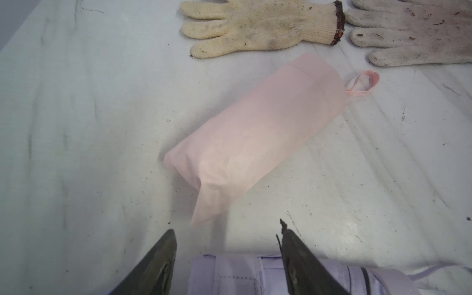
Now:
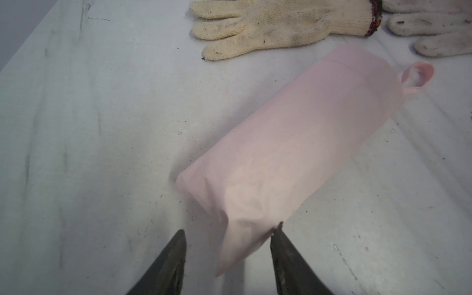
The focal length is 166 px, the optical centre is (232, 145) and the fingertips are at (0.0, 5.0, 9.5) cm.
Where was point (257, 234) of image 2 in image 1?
[224, 196]
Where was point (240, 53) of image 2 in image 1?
[224, 53]
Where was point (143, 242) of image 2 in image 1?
[135, 208]
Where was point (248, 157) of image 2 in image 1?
[219, 138]
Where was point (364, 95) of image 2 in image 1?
[315, 95]
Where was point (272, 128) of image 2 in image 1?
[241, 118]
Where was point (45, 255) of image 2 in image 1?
[49, 219]
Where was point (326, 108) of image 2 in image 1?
[285, 104]
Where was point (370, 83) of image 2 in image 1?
[320, 85]
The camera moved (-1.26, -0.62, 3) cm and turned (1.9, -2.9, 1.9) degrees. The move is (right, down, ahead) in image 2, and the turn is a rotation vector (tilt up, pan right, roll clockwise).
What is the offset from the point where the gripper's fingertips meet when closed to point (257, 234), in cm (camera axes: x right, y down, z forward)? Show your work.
Match in image 1: (224, 196)
Lens distortion: small
Without the rotation = (224, 196) rotated by (-1.9, 2.9, -1.9) degrees = (234, 202)
Parallax in y = 202 - 234 = -32 px
Pixels from centre = 202 - 145 = 57 px
Depth = (focal length * move down - pixels from centre * move ahead) / parallax = (166 * (-0.62) - 57 * 3) / (-32) = (-102.92 - 171) / (-32) = -273.92 / (-32) = 8.6 cm
Right of the camera: about 1.3 cm
Down from the camera: about 4.3 cm
From the fingertips = (right, down, depth) - fingertips = (1.3, 4.3, 8.6) - (0.0, 5.0, 9.5) = (1.3, -0.7, -0.9) cm
Would closing now pinch that exact spot? maybe
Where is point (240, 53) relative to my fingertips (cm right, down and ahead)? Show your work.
Match in image 1: (224, 53)
Lens distortion: small, but non-square pixels can throw off triangulation
Depth by eye: about 18.8 cm
Right of the camera: about 0.9 cm
Down from the camera: about -9.8 cm
From the fingertips = (right, down, depth) - fingertips = (0.9, -9.8, 18.8) - (0.0, 5.0, 9.5) = (0.9, -14.8, 9.3) cm
Would closing now pinch that exact spot? no
